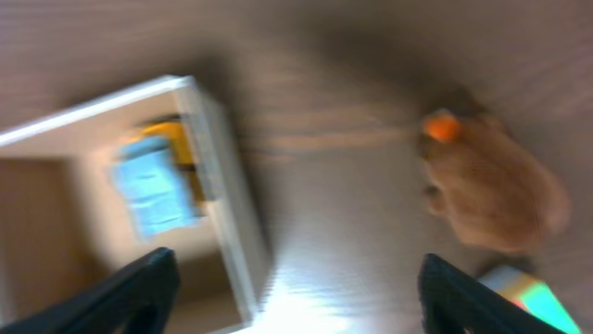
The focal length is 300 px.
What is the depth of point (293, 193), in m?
0.31
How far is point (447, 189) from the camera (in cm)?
26.5
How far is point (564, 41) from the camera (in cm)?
30.1
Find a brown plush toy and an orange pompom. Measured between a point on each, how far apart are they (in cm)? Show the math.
Brown plush toy: pixel (498, 196), depth ≈ 24.1 cm
Orange pompom: pixel (441, 125), depth ≈ 26.4 cm
Gap across the image ≈ 7.0 cm
Depth gap = 26.4 - 24.1 = 2.3 cm
Straight-line distance = √(gap across the image² + depth gap²) = √(7.0² + 2.3²) = 7.4 cm
